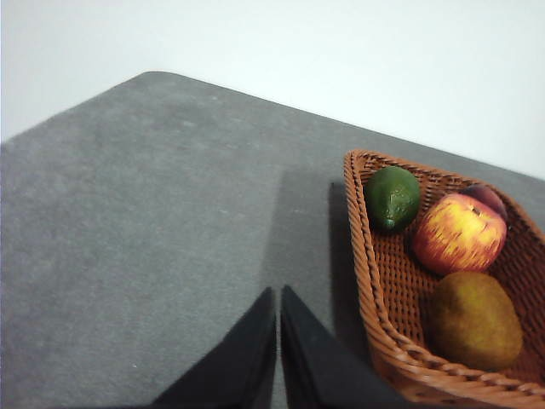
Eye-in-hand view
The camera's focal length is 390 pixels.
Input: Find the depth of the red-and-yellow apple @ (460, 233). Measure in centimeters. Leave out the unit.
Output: 32.1
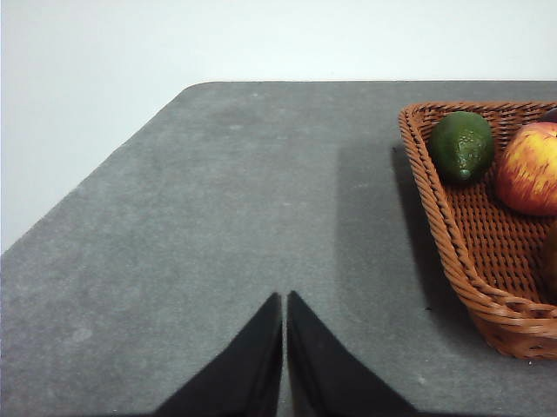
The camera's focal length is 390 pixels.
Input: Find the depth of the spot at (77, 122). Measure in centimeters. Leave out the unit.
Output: 78.8
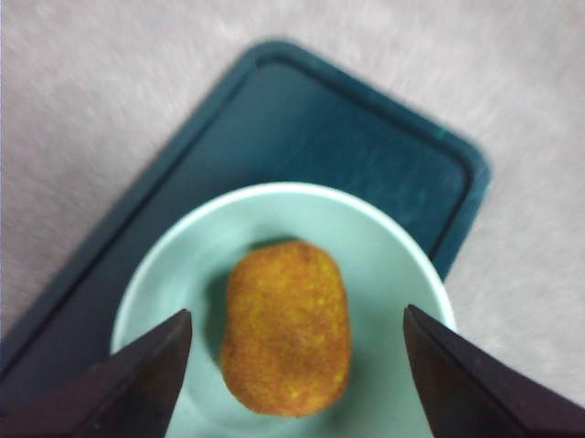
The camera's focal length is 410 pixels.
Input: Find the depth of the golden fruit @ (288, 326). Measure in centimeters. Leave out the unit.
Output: 16.1
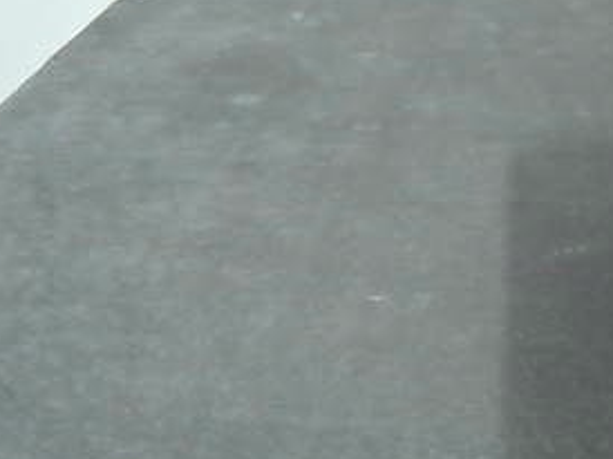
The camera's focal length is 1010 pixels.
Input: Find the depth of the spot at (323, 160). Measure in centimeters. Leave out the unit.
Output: 47.7
